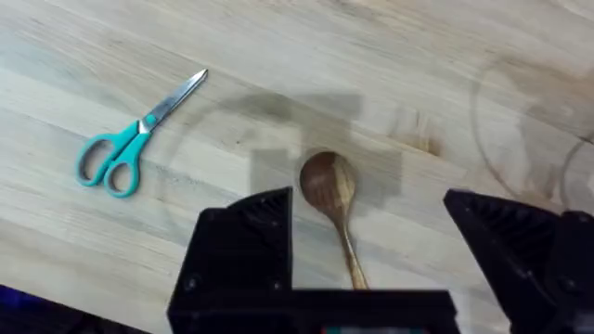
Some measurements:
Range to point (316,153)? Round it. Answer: 42 centimetres.
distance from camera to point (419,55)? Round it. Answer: 42 centimetres.
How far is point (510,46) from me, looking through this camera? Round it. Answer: 43 centimetres.
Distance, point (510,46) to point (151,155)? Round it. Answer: 47 centimetres.
